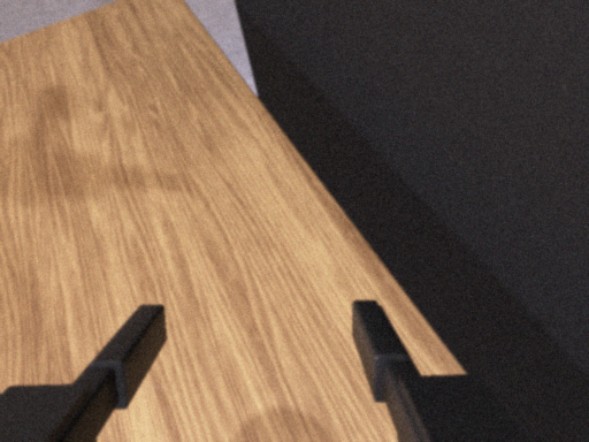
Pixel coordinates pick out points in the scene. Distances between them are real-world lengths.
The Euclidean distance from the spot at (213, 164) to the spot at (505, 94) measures 30.0 cm.
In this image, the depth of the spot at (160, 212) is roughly 43.7 cm.
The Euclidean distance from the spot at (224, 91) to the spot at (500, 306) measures 42.4 cm.
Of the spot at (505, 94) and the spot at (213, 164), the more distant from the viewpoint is the spot at (213, 164).
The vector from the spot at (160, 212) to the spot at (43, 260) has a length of 12.6 cm.
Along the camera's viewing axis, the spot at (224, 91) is 54.7 cm out.
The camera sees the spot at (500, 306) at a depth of 44.0 cm.
